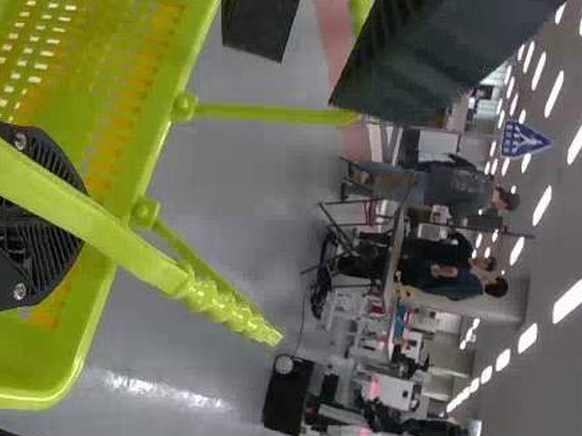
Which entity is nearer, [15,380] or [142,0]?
[15,380]

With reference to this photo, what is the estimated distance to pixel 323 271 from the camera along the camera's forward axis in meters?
5.201

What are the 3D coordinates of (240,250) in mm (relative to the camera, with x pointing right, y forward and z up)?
(-303, 3152, -192)

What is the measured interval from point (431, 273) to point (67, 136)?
18.393ft

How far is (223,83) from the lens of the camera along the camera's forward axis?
2.694 metres

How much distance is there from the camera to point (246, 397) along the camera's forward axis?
3714 mm

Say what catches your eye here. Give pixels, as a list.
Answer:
- handle [43, 183]

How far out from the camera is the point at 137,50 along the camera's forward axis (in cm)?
39.0

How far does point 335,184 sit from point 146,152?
16.640 ft

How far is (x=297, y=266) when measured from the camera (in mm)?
4457

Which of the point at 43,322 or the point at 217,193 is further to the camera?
the point at 217,193

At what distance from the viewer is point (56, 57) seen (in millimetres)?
393

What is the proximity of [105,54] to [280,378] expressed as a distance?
4.071 m

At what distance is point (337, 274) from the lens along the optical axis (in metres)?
5.761

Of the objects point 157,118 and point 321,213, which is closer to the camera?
point 157,118

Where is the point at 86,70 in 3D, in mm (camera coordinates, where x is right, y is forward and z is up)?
(-154, 386, 112)

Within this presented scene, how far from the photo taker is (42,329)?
32.4cm

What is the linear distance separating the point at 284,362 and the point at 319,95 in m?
2.218
